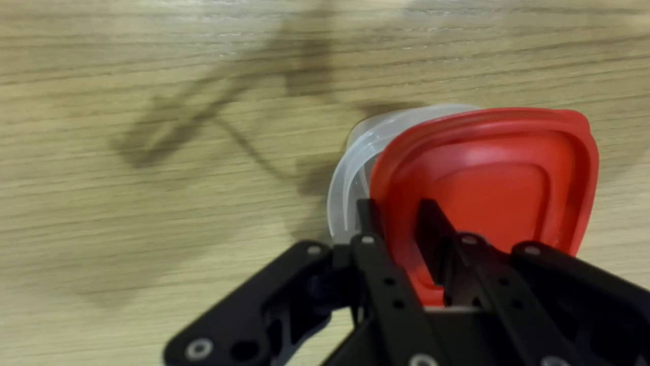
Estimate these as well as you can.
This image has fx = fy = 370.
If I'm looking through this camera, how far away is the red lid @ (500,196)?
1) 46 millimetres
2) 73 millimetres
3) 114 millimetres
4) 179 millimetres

4

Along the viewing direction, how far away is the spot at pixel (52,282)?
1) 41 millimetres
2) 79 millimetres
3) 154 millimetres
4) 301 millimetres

4

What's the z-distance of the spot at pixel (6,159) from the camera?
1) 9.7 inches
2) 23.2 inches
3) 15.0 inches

1

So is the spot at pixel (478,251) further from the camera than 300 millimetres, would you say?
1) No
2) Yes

1

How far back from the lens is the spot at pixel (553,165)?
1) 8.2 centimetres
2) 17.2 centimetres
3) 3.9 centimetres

2

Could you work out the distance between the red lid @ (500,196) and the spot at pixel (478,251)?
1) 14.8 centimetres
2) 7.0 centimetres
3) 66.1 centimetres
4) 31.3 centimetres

2

